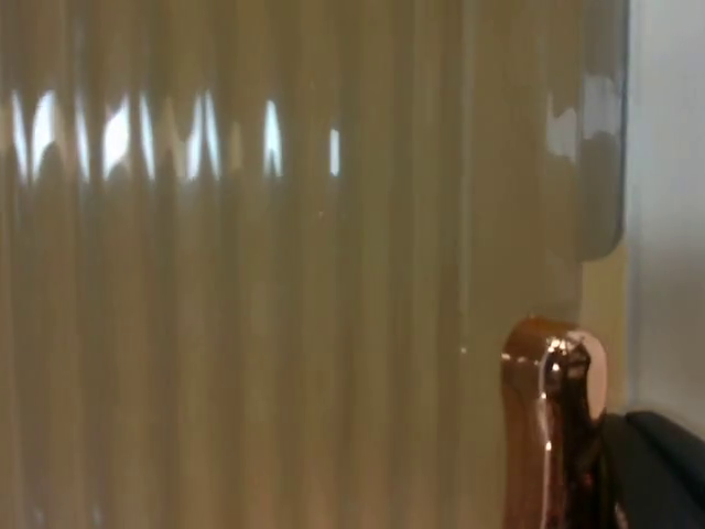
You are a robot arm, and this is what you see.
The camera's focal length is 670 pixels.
[request] Depth reading at the surface at (566, 414)? A rough figure will do.
[reply] 11cm
[request] Could you estimate how far the surface at (635, 439) is from the camera? A rough figure will do.
[reply] 11cm
[request] What's the distance between the surface at (622, 473) and the surface at (647, 450)? A rough figure will do.
[reply] 1cm
[request] Estimate how far from the lens the surface at (579, 450) is. A rough figure will do.
[reply] 11cm
[request] What depth does the camera see the surface at (622, 473) at? A rough figure will do.
[reply] 9cm
[request] The surface at (613, 449) is how far from the camera? A rough figure will do.
[reply] 10cm
